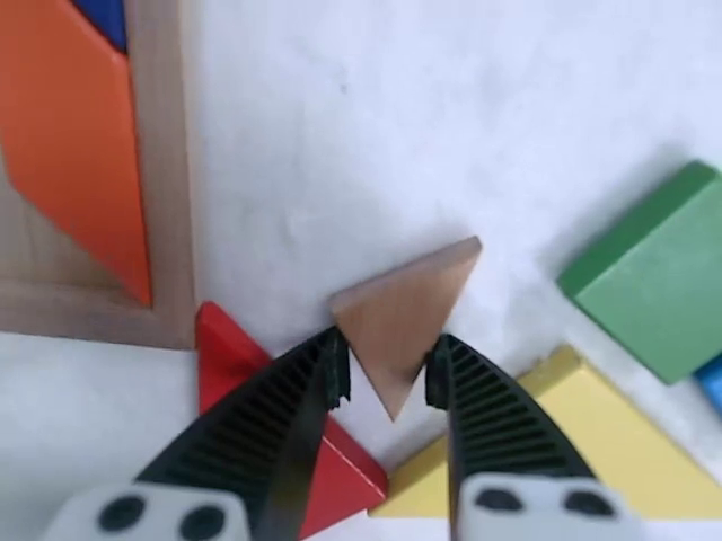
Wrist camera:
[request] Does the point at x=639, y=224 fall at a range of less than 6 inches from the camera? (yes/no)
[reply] Yes
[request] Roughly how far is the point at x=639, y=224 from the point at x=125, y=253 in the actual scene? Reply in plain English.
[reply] Close to 4.2 inches.
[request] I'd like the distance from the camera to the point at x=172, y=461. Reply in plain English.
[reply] About 3.4 inches from the camera.
